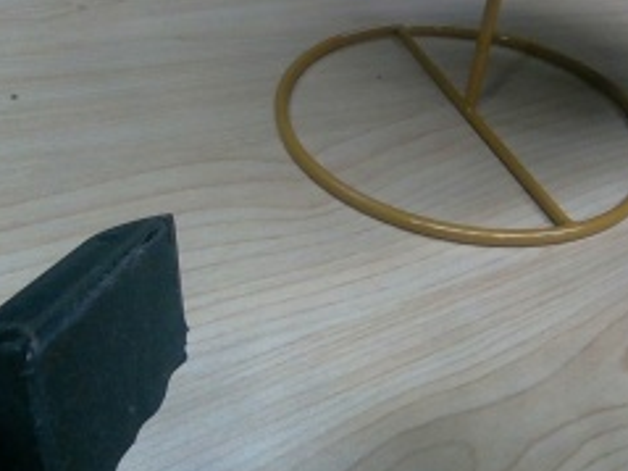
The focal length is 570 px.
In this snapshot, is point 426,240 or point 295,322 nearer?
point 295,322

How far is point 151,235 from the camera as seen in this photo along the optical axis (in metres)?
0.086

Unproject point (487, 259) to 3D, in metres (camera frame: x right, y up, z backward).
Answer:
(0.056, -0.008, -0.179)

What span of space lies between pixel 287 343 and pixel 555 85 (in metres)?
0.191

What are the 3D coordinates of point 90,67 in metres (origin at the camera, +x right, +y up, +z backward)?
(-0.097, 0.074, -0.261)

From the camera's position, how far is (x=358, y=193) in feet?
0.645

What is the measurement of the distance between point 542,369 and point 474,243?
0.162 feet

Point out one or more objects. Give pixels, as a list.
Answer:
- gold wire ring-based stand (471,135)

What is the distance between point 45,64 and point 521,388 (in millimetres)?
235

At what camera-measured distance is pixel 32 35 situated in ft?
0.918

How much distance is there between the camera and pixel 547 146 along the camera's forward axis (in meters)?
0.225

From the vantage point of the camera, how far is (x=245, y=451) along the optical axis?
135mm

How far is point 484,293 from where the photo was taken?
6.62 inches

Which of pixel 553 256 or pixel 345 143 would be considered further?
pixel 345 143

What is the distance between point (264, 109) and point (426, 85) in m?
0.077

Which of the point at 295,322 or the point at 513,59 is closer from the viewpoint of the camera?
the point at 295,322

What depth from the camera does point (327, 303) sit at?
0.166 m

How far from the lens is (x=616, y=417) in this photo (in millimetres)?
139
